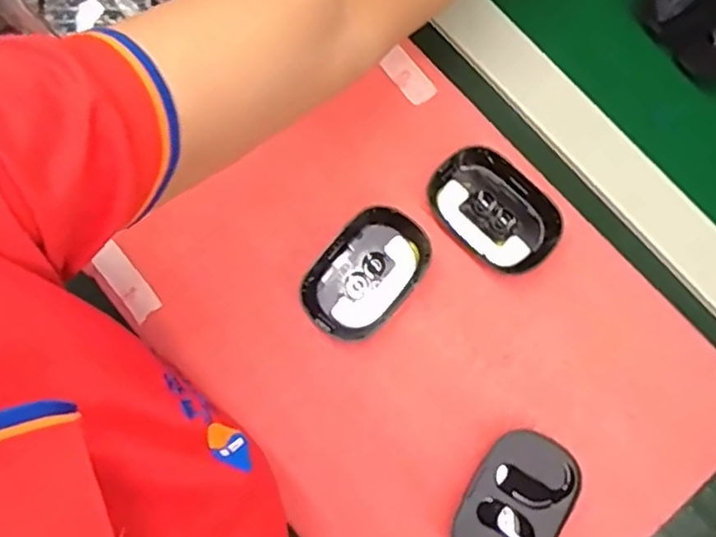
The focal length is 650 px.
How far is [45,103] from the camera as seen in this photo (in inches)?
9.02

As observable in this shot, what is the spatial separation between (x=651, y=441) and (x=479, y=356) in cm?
11.5

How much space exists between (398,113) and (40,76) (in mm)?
252

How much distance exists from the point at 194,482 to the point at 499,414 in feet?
0.680

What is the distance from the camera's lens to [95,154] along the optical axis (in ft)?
0.806

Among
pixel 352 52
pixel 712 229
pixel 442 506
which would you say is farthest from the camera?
pixel 712 229

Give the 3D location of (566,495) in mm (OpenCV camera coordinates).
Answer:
(124, 135, 387)

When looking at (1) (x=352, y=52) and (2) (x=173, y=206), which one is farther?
(2) (x=173, y=206)

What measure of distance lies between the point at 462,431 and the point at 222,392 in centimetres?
15.5

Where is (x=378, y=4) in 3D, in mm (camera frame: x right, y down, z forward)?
(11, -136, 336)

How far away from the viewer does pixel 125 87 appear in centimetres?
24.7

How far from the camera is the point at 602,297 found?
1.354 ft

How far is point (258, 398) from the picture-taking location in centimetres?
42.0

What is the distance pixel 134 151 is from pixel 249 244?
0.574 feet

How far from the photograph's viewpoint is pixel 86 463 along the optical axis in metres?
0.206

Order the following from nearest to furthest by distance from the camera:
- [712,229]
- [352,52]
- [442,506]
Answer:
[352,52] → [442,506] → [712,229]

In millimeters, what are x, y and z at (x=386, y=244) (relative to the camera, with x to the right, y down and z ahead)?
(18, -16, 426)

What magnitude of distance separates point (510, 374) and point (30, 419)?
0.951 ft

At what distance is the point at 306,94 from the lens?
328mm

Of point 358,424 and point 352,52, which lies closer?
point 352,52

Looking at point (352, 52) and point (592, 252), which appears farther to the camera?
point (592, 252)

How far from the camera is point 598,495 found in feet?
1.281

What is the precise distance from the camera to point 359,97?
435 mm
